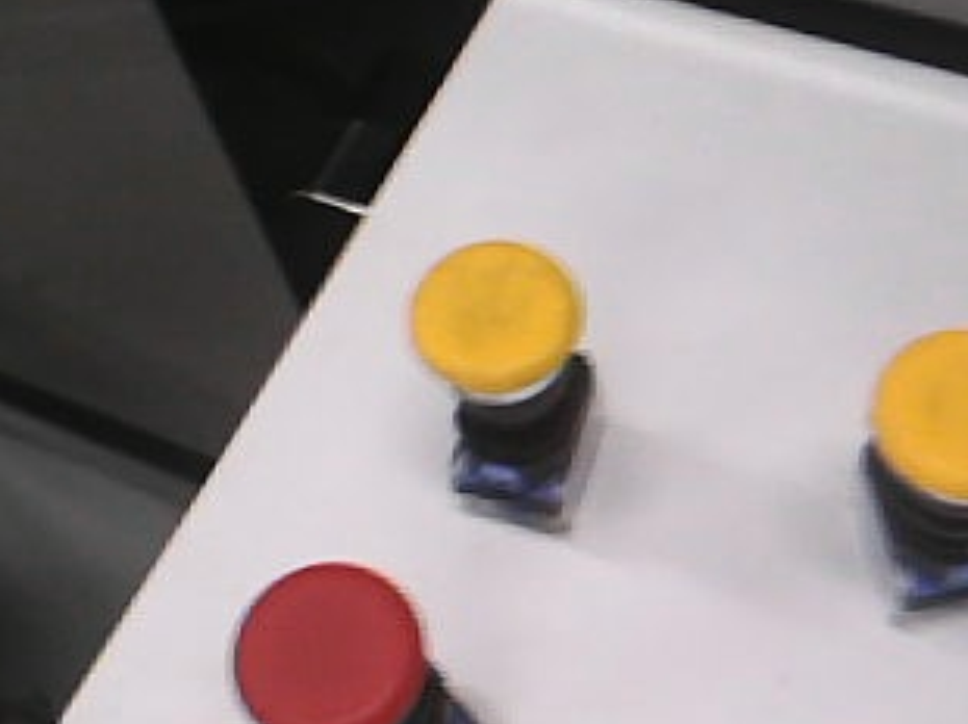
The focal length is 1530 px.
need width of the yellow button at (x=498, y=316)
No need to be exact. Reply in plain English.

The breadth of the yellow button at (x=498, y=316) is about 4 centimetres.

Estimate depth: the red button at (x=329, y=644). No need to be exact. Reply in plain English.

The red button at (x=329, y=644) lies at roughly 29 centimetres from the camera.

If I'm looking through this camera, how far away is the yellow button at (x=498, y=316)? No need to be exact. Reply in plain English.

In camera coordinates, the yellow button at (x=498, y=316) has a depth of 32 centimetres.

